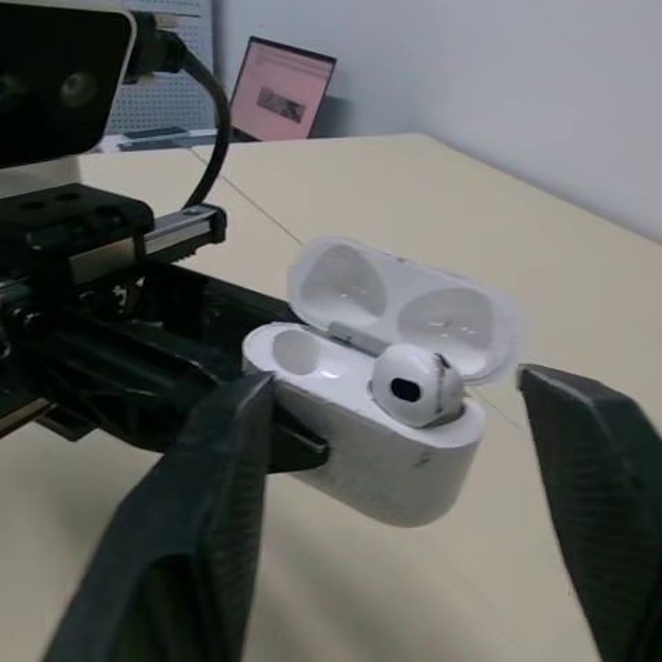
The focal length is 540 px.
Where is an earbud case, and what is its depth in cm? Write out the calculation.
Location: (363, 299)
Endpoints: (320, 489), (417, 265)
Size in pixels = √((417 − 320)² + (489 − 265)²) = 244 px
Actual size ≈ 5.0 cm
Depth = focal length × actual size ÷ size in pixels = 540 × 5.0 ÷ 244 = 11.1 cm
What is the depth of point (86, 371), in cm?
11.2
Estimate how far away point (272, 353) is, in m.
0.108
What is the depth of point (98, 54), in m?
0.124
